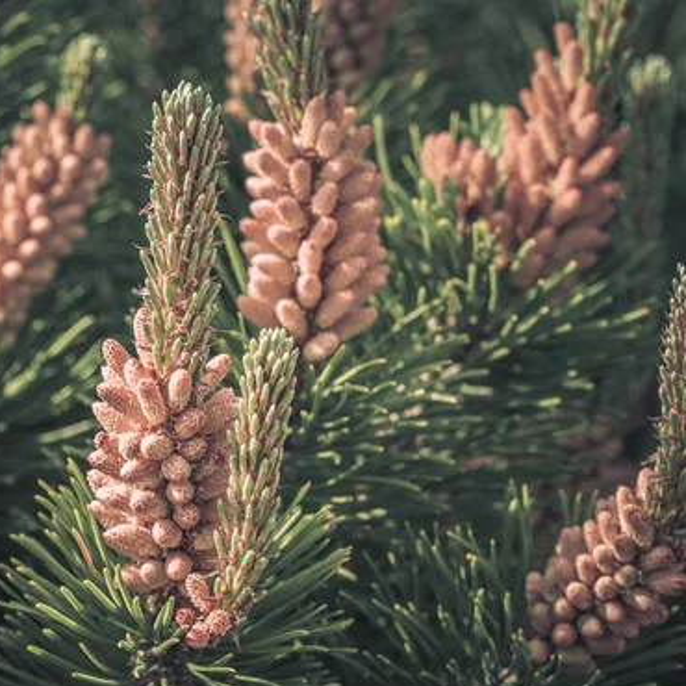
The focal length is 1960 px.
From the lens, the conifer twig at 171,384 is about 34.3 cm away.
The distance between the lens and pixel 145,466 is 34.8 cm.
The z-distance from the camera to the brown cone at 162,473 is 34.8 cm.
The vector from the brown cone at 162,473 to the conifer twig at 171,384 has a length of 1.7 cm.
